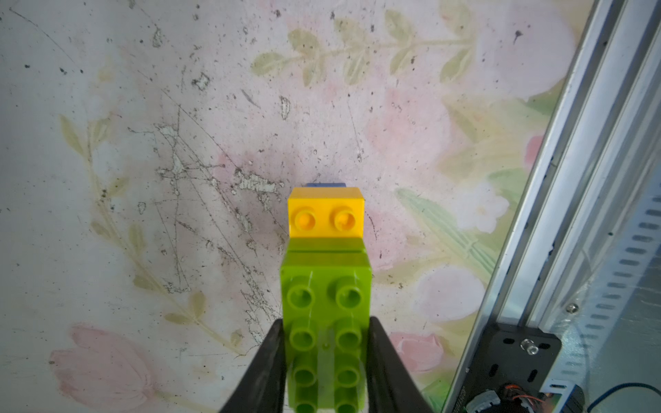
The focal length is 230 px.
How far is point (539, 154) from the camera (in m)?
0.185
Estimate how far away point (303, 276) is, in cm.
7.8
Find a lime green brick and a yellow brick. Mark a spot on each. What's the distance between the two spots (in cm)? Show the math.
Lime green brick: at (324, 280), depth ≈ 7.9 cm
Yellow brick: at (327, 211), depth ≈ 9.3 cm
Gap across the image ≈ 2.1 cm
Depth gap = 9.3 - 7.9 = 1.4 cm
Straight-line distance = √(gap across the image² + depth gap²) = √(2.1² + 1.4²) = 2.5 cm
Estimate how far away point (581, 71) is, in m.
0.168
